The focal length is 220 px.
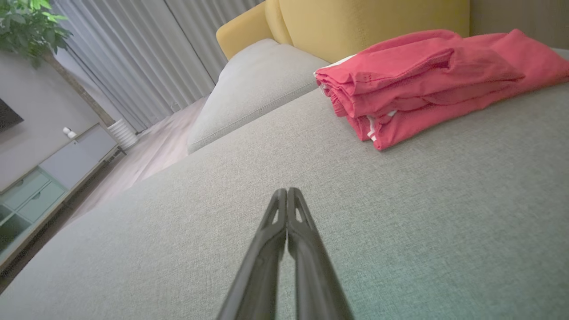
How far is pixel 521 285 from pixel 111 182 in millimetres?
2822

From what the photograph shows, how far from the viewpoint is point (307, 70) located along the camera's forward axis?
0.687m

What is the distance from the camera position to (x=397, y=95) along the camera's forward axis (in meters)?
0.198

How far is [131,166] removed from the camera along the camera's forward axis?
227.0cm

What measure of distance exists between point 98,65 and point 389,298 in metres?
4.519

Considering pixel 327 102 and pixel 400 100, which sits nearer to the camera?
pixel 400 100

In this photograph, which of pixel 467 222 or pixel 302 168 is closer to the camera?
pixel 467 222

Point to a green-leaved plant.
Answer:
(26, 22)

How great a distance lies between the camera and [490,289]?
120 millimetres

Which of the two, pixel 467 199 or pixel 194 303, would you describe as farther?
pixel 194 303

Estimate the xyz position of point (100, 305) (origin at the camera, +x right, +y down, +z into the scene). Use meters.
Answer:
(-0.204, 0.141, 0.234)

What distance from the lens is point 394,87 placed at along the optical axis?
19.9 centimetres

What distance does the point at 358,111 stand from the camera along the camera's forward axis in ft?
0.686

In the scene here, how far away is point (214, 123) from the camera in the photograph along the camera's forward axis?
70.7cm

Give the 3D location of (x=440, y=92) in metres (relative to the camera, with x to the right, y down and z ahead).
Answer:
(0.145, -0.080, 0.200)

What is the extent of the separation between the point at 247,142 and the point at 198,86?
12.485 ft

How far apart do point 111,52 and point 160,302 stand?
13.965 feet

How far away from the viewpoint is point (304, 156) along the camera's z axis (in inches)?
10.34
